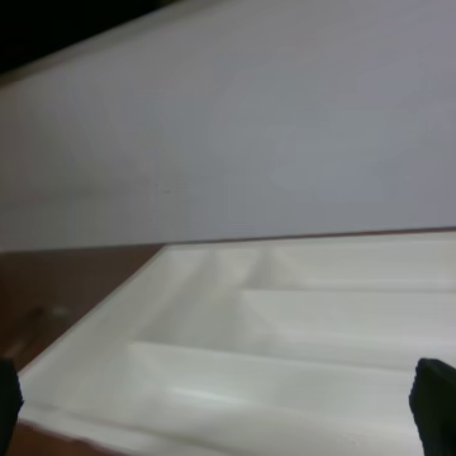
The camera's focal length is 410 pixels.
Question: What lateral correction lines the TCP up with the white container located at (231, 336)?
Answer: 0.7 inches right

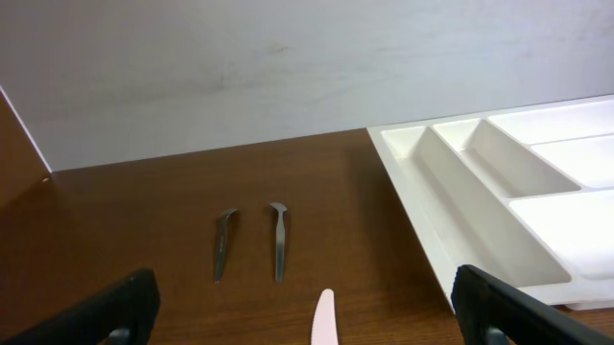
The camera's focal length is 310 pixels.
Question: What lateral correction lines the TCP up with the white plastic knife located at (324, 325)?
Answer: 0.6 inches right

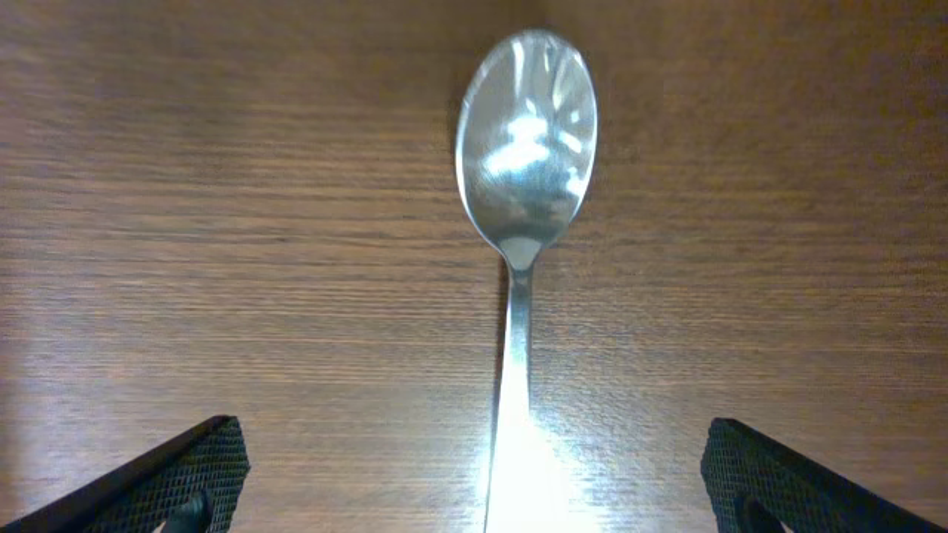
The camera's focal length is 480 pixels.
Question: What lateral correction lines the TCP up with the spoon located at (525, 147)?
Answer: 0.6 inches right

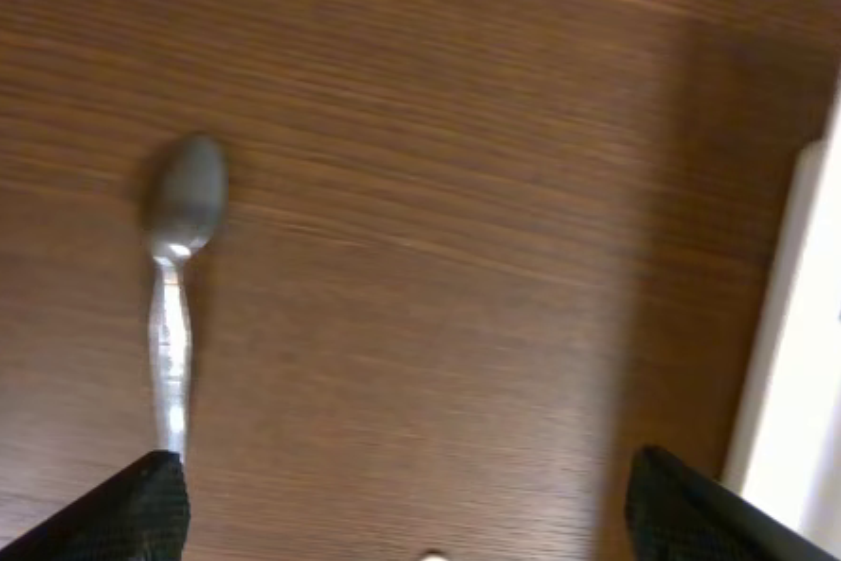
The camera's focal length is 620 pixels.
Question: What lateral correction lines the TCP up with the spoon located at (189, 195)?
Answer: 3.0 inches left

